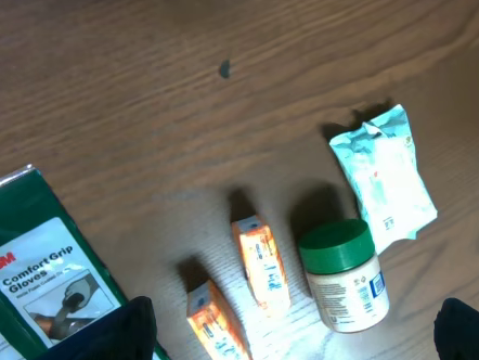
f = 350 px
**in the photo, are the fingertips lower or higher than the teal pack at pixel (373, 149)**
lower

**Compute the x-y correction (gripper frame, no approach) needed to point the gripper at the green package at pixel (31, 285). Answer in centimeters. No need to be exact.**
20 centimetres to the left / 11 centimetres down

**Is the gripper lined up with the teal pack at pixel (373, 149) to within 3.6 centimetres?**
no

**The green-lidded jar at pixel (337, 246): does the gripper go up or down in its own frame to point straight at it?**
down

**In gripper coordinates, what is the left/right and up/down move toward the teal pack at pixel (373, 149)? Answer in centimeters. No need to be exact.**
7 centimetres to the right / 4 centimetres down

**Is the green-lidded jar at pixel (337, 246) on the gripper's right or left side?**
right

